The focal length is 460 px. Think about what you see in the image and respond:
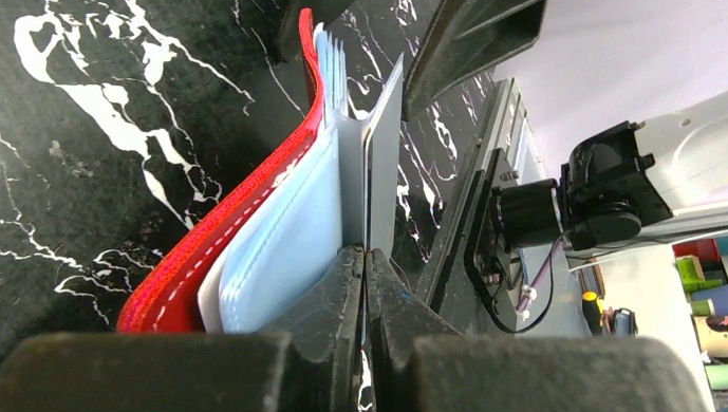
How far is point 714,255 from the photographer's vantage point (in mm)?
2841

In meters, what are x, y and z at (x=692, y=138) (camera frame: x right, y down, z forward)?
(0.246, -0.050, 0.334)

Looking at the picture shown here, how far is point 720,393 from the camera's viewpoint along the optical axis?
7.217 feet

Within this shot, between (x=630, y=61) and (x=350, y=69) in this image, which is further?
(x=630, y=61)

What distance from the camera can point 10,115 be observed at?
0.408ft

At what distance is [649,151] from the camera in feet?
1.158

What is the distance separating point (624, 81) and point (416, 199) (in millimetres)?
448

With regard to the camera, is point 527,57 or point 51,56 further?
point 527,57

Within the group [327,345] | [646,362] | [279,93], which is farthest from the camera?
[279,93]

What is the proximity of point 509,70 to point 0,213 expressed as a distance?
2.104 feet

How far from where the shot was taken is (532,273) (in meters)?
0.523

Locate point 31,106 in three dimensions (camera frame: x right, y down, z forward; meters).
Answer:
(-0.094, -0.028, 0.129)

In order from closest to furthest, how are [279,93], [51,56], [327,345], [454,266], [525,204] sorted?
[327,345] → [51,56] → [279,93] → [454,266] → [525,204]

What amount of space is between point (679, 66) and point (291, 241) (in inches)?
25.69

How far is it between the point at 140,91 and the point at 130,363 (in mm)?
149

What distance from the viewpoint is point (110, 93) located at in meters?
0.150

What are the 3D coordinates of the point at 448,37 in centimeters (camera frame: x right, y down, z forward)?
(3.3, -6.7, 17.9)

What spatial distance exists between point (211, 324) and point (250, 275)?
0.011 meters

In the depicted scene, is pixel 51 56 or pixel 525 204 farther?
pixel 525 204

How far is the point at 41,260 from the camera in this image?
4.87 inches

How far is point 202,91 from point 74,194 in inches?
2.65

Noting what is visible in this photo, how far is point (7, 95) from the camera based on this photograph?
0.409 feet

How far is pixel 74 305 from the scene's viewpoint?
0.129m
